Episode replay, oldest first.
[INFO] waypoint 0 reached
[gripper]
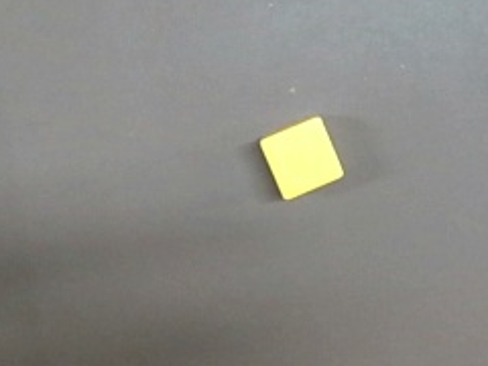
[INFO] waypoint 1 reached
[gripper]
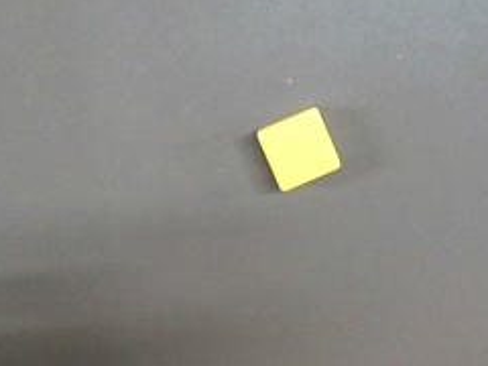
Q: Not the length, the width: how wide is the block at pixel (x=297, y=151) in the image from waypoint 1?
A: 5.3cm
